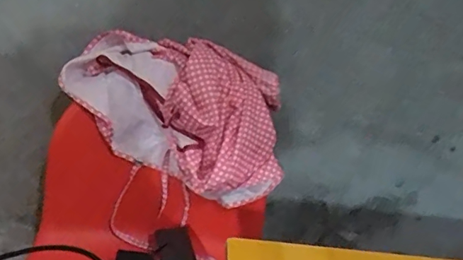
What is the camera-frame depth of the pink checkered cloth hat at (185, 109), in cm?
69.3
